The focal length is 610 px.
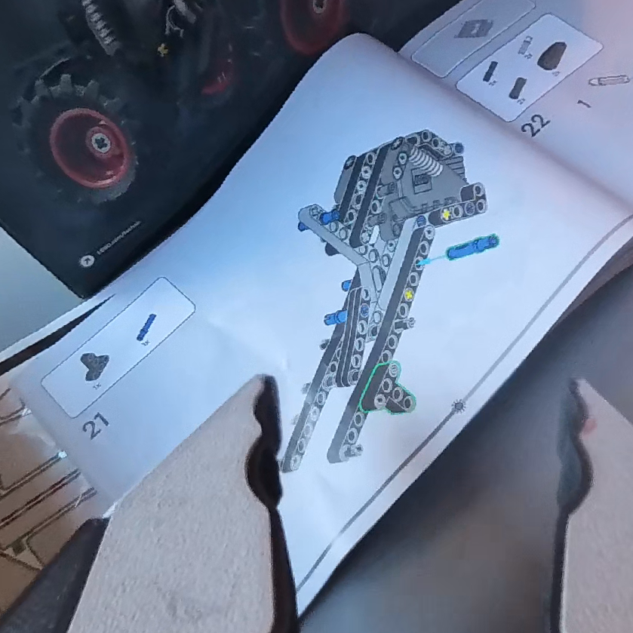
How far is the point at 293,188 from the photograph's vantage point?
0.727 ft

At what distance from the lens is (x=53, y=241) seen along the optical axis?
0.216 m

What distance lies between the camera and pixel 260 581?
7.7 cm

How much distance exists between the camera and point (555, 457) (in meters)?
0.167

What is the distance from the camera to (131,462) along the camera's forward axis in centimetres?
19.8

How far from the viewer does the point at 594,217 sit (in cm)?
17.2

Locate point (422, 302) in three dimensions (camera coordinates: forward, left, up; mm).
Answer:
(184, -34, 2)

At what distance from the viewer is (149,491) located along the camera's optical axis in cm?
9.8

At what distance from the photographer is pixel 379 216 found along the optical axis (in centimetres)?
20.2

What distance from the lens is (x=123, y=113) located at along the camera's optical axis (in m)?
0.206
